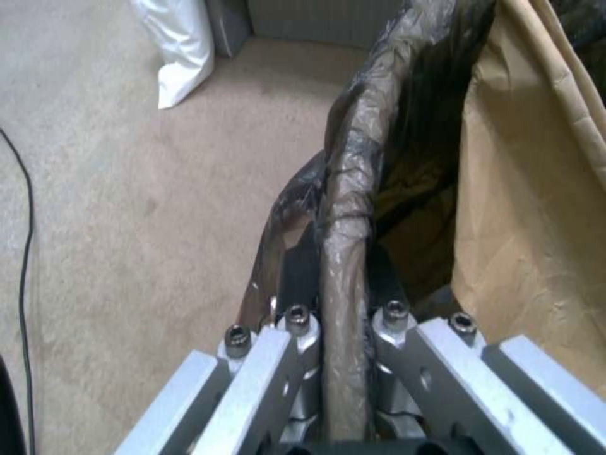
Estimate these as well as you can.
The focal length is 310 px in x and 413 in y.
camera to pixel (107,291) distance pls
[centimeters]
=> roughly 56.9cm
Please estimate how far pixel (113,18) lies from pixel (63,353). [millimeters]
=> roughly 828mm
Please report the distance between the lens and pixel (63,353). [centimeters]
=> roughly 52.1cm
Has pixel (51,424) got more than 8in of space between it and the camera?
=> yep
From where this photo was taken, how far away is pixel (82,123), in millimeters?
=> roughly 770mm
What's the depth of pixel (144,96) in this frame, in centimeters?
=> roughly 79.9cm
